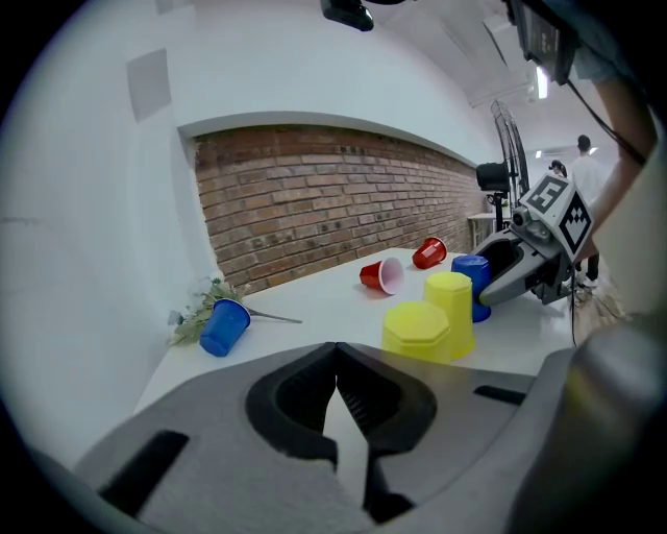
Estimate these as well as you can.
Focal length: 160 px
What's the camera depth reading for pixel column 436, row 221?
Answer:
1211 millimetres
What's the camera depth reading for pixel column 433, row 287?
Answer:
138 millimetres
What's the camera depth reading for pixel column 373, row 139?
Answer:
834 millimetres
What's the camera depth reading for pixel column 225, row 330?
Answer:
202 millimetres
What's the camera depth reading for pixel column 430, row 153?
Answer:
1124 millimetres
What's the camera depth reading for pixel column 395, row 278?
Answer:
311 millimetres
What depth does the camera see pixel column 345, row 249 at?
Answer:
832 millimetres
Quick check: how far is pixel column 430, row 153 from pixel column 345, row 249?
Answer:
1284 millimetres
